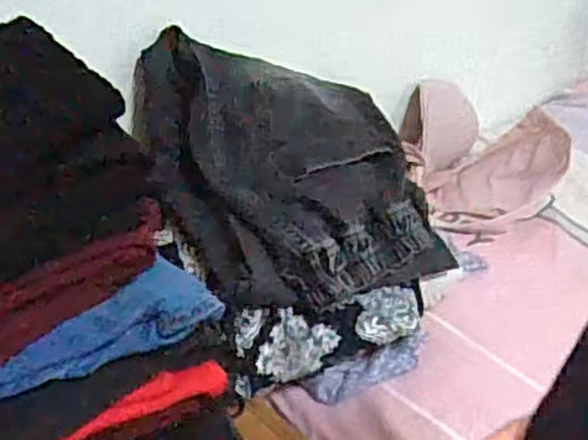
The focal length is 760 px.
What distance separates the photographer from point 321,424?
0.73 m

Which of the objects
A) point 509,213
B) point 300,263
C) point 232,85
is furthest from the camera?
point 509,213

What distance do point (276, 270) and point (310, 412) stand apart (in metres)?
0.15

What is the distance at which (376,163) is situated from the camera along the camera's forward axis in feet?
2.56

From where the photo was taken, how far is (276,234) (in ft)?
2.31

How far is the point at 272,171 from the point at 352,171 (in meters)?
0.08

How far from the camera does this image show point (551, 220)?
0.95 m

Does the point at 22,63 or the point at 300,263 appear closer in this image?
the point at 22,63

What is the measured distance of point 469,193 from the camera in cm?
100.3

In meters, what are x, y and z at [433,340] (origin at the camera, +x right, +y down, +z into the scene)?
(0.144, 0.124, 0.789)

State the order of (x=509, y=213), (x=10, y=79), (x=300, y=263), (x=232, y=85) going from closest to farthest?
(x=10, y=79) < (x=300, y=263) < (x=232, y=85) < (x=509, y=213)

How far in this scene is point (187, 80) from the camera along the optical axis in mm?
757

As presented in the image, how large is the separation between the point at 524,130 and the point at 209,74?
0.46 meters

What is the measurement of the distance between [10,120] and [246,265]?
25.8 cm

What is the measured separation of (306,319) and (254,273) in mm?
68

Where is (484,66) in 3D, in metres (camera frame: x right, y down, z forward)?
(0.295, -0.238, 1.183)

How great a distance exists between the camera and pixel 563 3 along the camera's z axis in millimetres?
1188

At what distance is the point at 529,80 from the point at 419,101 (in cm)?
27.1

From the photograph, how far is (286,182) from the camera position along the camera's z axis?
2.431 ft

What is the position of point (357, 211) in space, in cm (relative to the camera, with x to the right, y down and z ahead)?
(6.0, -0.8, 72.4)

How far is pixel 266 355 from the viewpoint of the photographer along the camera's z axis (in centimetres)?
70.1

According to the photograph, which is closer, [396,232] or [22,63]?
[22,63]

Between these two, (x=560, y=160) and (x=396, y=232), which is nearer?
(x=396, y=232)
